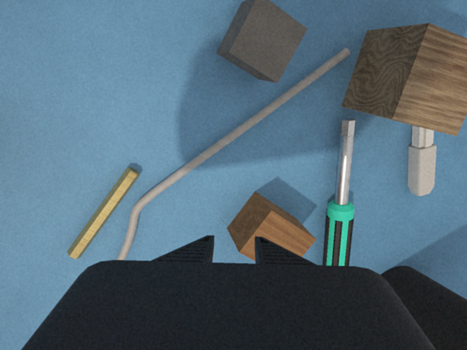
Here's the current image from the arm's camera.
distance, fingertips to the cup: 168 millimetres
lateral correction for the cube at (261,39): right
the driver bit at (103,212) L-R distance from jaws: 74 millimetres left
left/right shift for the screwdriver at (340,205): 70 millimetres right
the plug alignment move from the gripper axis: 129 millimetres right, then 13 millimetres up
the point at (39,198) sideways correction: 108 millimetres left
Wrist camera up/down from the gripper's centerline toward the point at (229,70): up
